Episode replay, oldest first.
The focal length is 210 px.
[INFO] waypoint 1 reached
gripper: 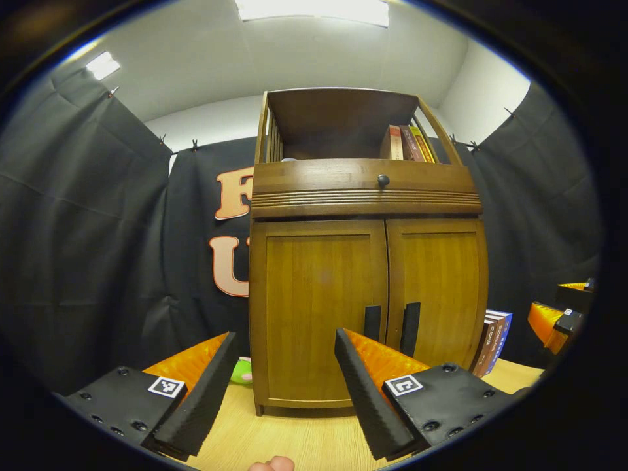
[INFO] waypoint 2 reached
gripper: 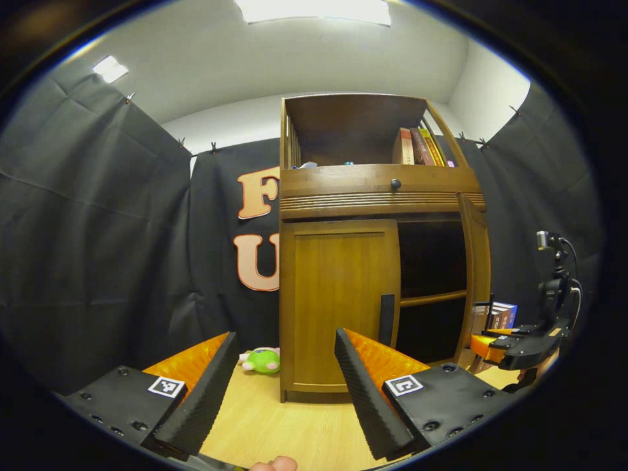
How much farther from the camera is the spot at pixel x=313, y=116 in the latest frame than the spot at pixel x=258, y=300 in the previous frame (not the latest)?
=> 35.7 centimeters.
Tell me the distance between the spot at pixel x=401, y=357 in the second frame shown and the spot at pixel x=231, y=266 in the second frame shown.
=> 106.3 centimeters.
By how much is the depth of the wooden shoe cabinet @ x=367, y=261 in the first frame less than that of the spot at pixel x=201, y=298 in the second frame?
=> 53.1 centimeters.
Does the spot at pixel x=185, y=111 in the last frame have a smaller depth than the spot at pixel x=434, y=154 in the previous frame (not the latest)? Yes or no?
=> No.
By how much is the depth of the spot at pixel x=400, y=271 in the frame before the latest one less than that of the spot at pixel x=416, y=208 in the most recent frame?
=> 6.9 centimeters.
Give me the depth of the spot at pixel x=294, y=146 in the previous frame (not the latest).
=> 91.1 centimeters.
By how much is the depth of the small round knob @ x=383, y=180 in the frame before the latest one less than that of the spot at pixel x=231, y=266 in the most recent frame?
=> 61.4 centimeters.
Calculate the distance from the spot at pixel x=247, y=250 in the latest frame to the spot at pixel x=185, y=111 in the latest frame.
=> 240.9 centimeters.
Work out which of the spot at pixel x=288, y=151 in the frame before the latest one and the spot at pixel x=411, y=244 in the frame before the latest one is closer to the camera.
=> The spot at pixel x=411, y=244 in the frame before the latest one.
